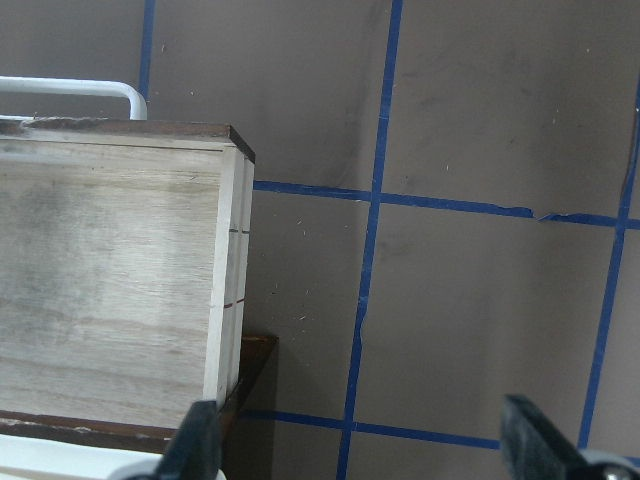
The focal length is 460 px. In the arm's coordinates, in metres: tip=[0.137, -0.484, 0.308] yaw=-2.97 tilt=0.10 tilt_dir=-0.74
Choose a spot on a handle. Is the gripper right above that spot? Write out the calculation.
Handle: at (10, 84)
Where the gripper would land: (355, 290)
Gap right in the picture ≈ -0.246 m
Gap up in the picture ≈ 0.174 m
Picture right, in the arm's axes = (cos(yaw), sin(yaw)) = (cos(-2.97), sin(-2.97)) = (-0.985, -0.171)
Picture up, in the arm's axes = (-sin(yaw), cos(yaw)) = (0.171, -0.985)
Move = gap right × picture right + gap up × picture up = -0.246 × (-0.985, -0.171) + 0.174 × (0.171, -0.985) = (0.272, -0.129) m
Goal = tip + move = (0.137, -0.484) + (0.272, -0.129) = (0.409, -0.613) m
Distance to move = √(0.272² + (-0.129)²) = 0.301 m
Lined up (within 0.02 m)? 0.301 ≥ 0.02, so no
